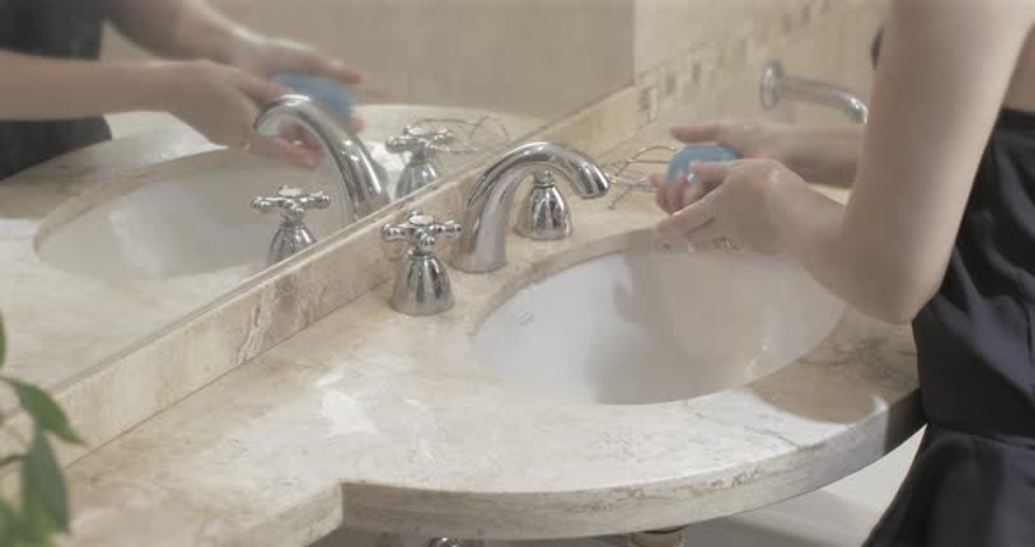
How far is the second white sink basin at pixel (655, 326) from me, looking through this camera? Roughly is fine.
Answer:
88 in
